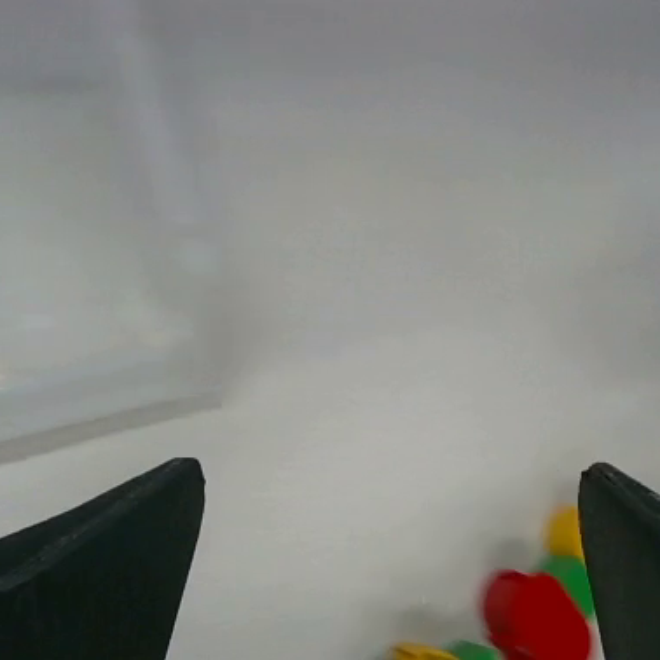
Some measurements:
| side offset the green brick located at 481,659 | Right 4.0cm |
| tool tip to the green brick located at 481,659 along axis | 3.3cm |
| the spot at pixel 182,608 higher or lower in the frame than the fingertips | Lower |
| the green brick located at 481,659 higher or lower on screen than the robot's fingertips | Lower |
